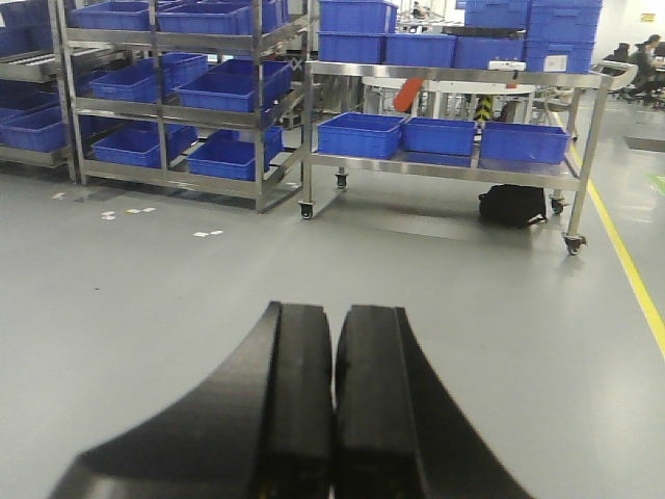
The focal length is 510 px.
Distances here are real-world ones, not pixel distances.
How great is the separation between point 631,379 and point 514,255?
95.2 cm

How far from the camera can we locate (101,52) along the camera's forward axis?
11.130 ft

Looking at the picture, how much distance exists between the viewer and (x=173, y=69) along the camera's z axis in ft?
10.39

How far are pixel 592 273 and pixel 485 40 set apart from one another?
1.22 metres

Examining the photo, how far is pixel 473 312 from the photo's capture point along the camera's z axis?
1992 millimetres

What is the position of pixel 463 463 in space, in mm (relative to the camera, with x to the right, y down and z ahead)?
(18, 32, 69)

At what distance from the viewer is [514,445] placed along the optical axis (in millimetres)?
1360

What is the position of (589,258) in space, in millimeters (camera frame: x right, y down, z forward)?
(1290, 159, 2551)

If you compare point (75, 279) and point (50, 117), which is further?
point (50, 117)

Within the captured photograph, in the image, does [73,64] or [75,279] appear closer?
[75,279]

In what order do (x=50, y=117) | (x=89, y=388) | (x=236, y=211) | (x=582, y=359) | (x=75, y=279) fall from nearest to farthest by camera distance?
(x=89, y=388) < (x=582, y=359) < (x=75, y=279) < (x=236, y=211) < (x=50, y=117)

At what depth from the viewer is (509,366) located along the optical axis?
1.68 m

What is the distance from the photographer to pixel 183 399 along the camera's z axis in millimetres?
79

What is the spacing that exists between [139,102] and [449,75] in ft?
5.66

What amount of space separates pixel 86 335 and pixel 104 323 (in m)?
0.08

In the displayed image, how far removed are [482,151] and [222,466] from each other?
2.98 m

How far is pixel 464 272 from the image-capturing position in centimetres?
231.5

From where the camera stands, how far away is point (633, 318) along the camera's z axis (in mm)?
2018

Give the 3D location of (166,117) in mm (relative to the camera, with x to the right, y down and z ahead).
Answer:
(-893, -603, 2870)

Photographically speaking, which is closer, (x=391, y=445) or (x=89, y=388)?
(x=391, y=445)

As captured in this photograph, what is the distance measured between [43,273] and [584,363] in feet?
6.69

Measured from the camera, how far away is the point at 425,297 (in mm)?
2080

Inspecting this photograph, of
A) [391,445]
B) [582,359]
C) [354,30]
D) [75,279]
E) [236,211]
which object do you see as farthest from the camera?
[236,211]
